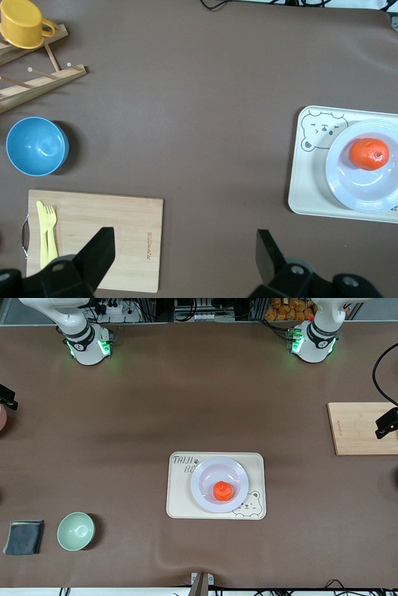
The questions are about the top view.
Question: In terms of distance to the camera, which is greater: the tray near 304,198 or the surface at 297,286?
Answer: Probably the tray near 304,198.

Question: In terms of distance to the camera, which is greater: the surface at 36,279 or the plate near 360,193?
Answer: Probably the plate near 360,193.

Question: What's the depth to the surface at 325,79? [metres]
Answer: The surface at 325,79 sits about 0.59 metres away.

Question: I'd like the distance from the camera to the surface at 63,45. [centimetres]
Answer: 58 centimetres from the camera.

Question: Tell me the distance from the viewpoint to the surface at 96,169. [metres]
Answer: The camera is 0.60 metres from the surface at 96,169.

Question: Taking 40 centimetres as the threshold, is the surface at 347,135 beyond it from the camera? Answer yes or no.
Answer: yes

